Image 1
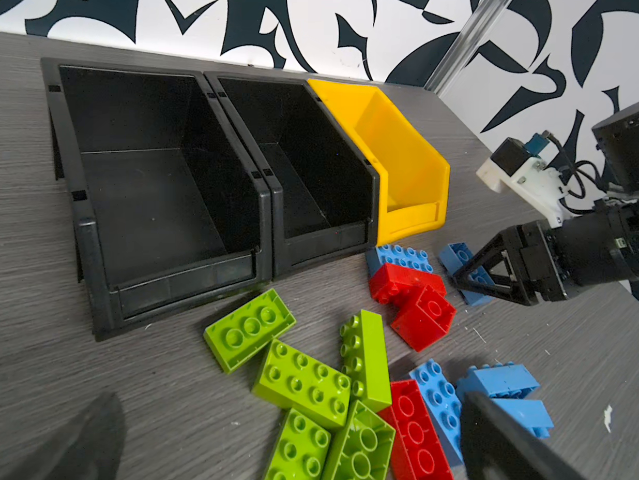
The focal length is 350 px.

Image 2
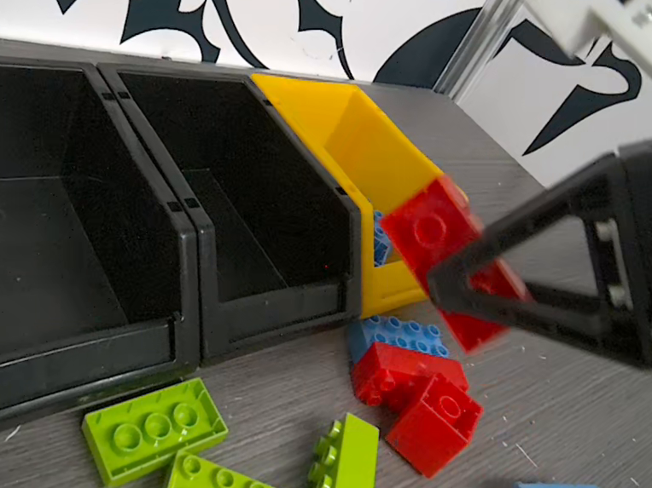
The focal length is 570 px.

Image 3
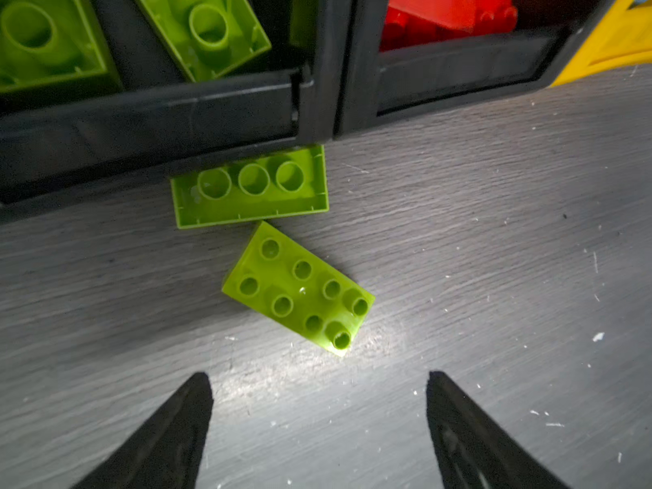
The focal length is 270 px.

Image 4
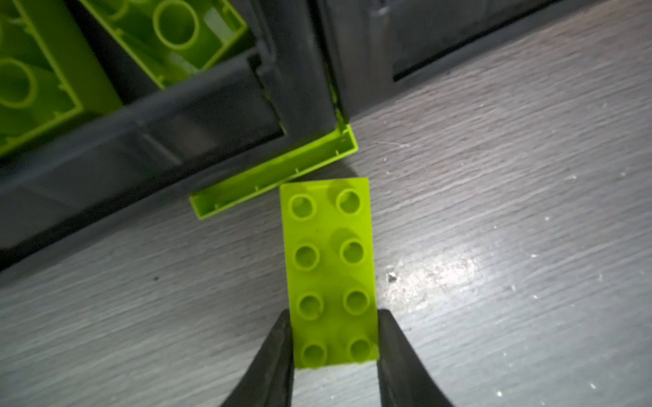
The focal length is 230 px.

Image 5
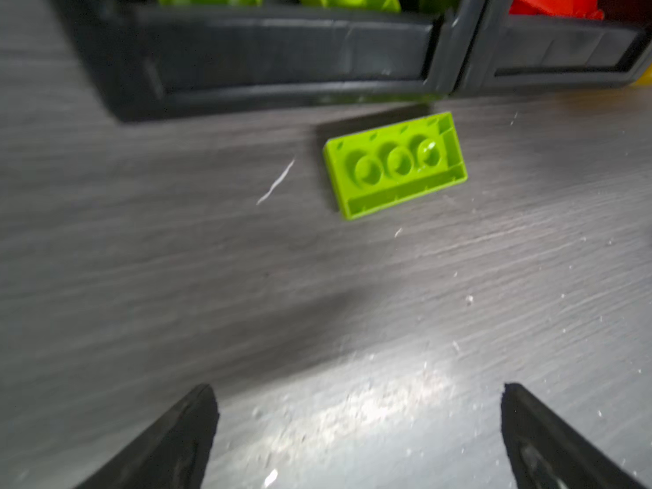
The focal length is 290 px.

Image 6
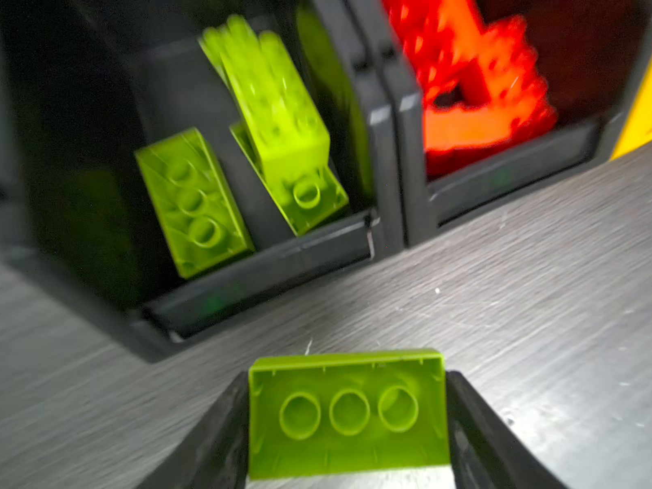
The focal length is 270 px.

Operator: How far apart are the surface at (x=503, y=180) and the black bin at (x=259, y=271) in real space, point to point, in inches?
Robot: In the real scene, the surface at (x=503, y=180) and the black bin at (x=259, y=271) are separated by 4.4 in, point to point.
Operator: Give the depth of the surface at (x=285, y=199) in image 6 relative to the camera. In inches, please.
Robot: The scene depth at the surface at (x=285, y=199) in image 6 is 5.4 in.
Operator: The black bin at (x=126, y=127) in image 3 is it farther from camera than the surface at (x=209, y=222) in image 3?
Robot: Nope
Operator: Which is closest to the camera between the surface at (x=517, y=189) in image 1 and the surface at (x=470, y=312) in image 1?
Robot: Between the surface at (x=517, y=189) in image 1 and the surface at (x=470, y=312) in image 1, the lens is nearest to the surface at (x=517, y=189) in image 1.
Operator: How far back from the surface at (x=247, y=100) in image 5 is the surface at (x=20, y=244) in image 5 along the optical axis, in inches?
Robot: The depth offset of the surface at (x=20, y=244) in image 5 relative to the surface at (x=247, y=100) in image 5 is 0.8 in.
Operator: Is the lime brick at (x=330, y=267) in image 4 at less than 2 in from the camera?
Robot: Nope
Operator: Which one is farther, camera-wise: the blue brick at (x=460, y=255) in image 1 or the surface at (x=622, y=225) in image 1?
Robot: Comparing the blue brick at (x=460, y=255) in image 1 with the surface at (x=622, y=225) in image 1, the object at greater depth is the blue brick at (x=460, y=255) in image 1.
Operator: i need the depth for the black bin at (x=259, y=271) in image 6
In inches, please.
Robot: The black bin at (x=259, y=271) in image 6 is at a depth of 4.3 in.
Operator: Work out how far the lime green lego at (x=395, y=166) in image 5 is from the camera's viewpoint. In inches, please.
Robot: The camera is separated from the lime green lego at (x=395, y=166) in image 5 by 5.1 in.
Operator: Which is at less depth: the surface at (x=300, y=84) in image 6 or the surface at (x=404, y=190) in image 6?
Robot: The surface at (x=300, y=84) in image 6 and the surface at (x=404, y=190) in image 6 differ in depth, and the closer of them is the surface at (x=404, y=190) in image 6.
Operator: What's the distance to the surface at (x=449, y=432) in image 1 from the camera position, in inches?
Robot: The depth of the surface at (x=449, y=432) in image 1 is 10.8 in.
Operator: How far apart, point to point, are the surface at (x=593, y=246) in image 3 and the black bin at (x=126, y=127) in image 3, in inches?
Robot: Measured point to point, the surface at (x=593, y=246) in image 3 and the black bin at (x=126, y=127) in image 3 are 11.5 in apart.
